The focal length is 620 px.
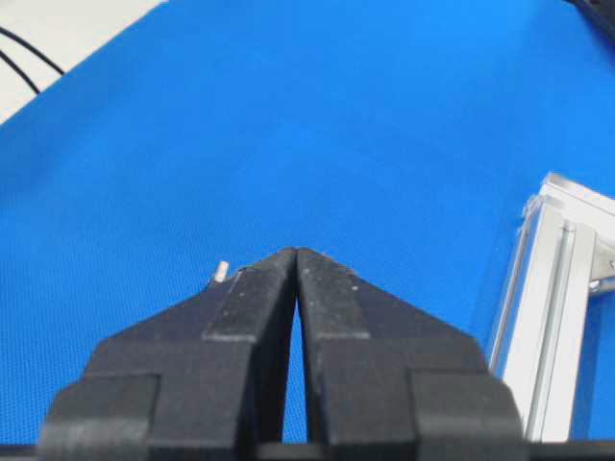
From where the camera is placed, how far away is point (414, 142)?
1.206 ft

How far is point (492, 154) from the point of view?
1.224ft

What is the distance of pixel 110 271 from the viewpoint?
27.1 cm

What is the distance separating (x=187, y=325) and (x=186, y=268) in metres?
0.196

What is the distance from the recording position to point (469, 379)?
73 millimetres

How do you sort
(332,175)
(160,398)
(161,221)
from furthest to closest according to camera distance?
1. (332,175)
2. (161,221)
3. (160,398)

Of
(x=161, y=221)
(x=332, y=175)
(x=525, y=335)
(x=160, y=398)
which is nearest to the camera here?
(x=160, y=398)

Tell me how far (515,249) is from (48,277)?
8.91 inches

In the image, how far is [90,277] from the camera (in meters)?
0.267

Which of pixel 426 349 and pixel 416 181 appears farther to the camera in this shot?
pixel 416 181

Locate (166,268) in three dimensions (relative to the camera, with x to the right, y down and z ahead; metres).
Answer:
(-0.061, 0.013, 0.279)

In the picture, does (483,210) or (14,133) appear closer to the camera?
(14,133)

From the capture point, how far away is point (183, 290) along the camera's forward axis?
27.3cm

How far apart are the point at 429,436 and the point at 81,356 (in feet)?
0.673

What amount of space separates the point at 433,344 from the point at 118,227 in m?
0.231

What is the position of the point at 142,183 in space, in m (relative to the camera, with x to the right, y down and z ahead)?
(-0.079, -0.027, 0.306)

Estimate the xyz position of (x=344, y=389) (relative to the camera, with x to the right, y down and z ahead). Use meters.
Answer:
(0.005, 0.017, 0.072)

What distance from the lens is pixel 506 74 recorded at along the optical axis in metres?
0.415

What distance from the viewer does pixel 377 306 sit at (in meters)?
0.100

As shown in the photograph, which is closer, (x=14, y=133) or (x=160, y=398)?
(x=160, y=398)

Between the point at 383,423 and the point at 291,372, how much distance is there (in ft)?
0.643

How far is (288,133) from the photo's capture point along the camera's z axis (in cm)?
35.1

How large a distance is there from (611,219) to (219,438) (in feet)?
0.987
